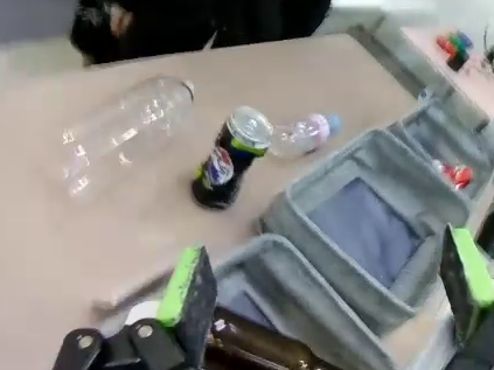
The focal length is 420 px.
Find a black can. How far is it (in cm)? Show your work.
Pixel: (244, 137)
Edge pixels: (214, 148), (247, 169)
Span in pixels = sqrt((247 - 214)^2 + (169 - 148)^2) = 39 px
True span ≈ 4.6 cm
Distance = focal length * true span / span in pixels = 420 * 4.6 / 39 = 49.5 cm
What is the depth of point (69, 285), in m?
0.35
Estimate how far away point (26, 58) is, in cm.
144.8
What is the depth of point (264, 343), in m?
0.38
